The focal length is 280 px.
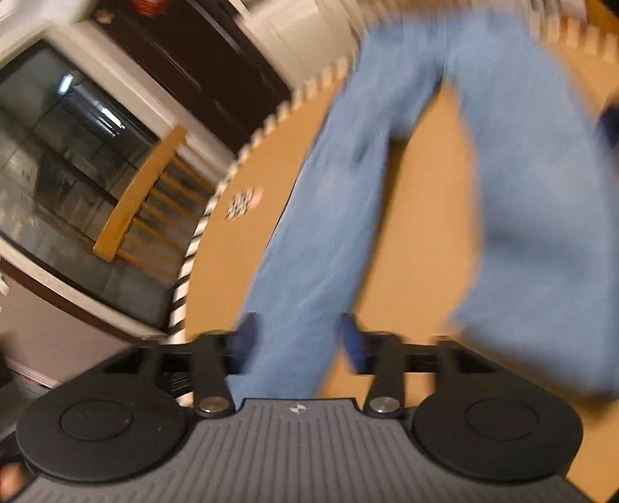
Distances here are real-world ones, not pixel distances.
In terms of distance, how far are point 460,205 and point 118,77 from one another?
2271 mm

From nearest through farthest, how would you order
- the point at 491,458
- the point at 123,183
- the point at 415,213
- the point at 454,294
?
the point at 491,458 → the point at 454,294 → the point at 415,213 → the point at 123,183

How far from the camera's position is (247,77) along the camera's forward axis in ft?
5.49

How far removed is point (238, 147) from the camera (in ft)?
7.44

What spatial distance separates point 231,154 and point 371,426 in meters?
2.51

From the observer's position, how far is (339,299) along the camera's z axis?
22.4 centimetres

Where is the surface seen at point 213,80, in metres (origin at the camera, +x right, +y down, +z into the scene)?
(-0.603, -1.215, 1.719)

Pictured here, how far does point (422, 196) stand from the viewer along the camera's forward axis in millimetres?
249

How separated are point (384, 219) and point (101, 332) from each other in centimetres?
163.1

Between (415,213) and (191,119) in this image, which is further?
(191,119)

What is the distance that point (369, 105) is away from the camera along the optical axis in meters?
0.32

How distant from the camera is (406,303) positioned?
8.03 inches

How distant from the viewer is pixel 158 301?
1829 mm

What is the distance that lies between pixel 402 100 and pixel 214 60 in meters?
1.82

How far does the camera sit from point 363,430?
47 millimetres

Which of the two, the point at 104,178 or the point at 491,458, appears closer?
the point at 491,458

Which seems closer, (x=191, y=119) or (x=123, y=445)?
(x=123, y=445)

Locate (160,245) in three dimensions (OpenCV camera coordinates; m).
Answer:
(-1.018, -0.045, 1.956)

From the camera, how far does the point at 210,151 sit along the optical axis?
7.168ft

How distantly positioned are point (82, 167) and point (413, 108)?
7.213ft

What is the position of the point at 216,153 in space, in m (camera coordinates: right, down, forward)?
(-0.683, -0.815, 2.229)

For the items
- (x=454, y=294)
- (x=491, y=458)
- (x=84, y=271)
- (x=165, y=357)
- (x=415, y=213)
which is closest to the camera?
(x=491, y=458)

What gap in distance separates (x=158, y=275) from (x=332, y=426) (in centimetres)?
210.5
